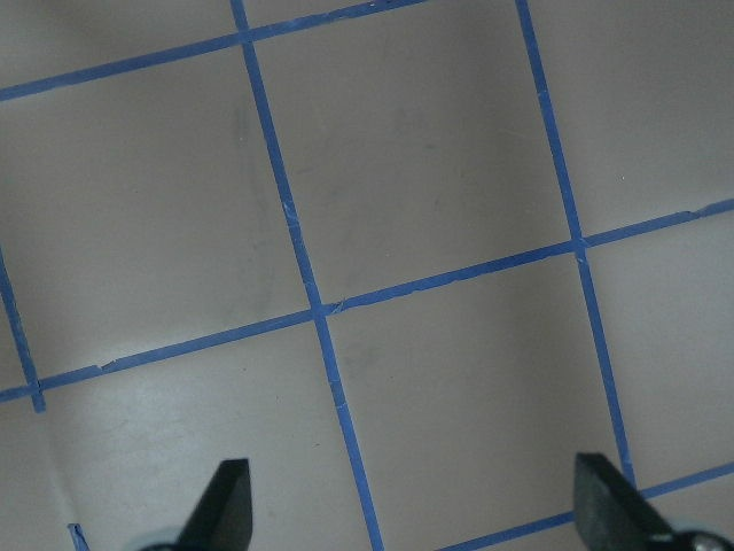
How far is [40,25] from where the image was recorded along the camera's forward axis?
1.419ft

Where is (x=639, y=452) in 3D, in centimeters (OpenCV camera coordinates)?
(24.7, 16.2, 48.7)

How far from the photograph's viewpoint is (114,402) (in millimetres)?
451

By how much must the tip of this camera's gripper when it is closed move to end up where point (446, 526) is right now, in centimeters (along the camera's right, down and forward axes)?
(5.7, 16.7, 31.7)

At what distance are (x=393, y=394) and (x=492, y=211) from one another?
181 mm

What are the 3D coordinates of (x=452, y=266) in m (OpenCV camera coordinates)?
(0.072, -0.008, 0.466)

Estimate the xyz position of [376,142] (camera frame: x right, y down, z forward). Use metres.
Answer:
(0.006, -0.113, 0.456)

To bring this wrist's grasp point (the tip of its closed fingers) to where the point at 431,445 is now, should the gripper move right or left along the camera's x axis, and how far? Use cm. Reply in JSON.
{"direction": "right", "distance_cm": 4.3}

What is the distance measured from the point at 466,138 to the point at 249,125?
185 millimetres

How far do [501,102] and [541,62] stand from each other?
0.163 ft

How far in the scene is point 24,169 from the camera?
43.7cm

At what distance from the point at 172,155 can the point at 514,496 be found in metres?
0.42

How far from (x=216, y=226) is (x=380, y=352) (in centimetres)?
17.7

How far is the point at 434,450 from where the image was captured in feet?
1.55

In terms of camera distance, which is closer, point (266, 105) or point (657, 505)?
point (266, 105)

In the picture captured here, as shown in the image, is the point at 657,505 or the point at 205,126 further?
the point at 657,505

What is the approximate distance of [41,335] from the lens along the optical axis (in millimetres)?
444

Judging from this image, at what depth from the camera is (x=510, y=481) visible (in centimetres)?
47.9

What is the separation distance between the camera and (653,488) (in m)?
0.49

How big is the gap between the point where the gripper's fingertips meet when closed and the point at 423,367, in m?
0.31

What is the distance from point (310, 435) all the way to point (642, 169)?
37.6 cm

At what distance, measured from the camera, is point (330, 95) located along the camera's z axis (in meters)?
0.45

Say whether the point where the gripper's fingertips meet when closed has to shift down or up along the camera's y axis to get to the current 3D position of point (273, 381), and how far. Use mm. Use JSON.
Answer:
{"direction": "down", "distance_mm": 34}

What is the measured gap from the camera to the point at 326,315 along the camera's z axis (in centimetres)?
46.0

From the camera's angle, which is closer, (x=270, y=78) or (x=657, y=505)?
(x=270, y=78)
